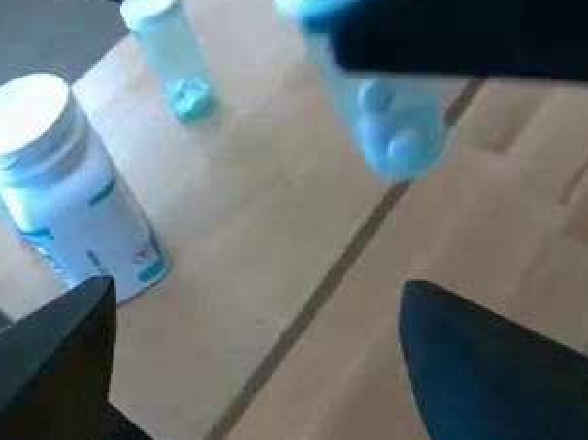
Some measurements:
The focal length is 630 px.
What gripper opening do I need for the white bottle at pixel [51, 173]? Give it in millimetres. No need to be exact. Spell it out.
Thirty-seven millimetres.
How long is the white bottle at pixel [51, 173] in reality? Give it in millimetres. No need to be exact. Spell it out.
Eighty-seven millimetres.
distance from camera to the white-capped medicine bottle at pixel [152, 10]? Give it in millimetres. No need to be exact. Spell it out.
Two hundred sixty-five millimetres.
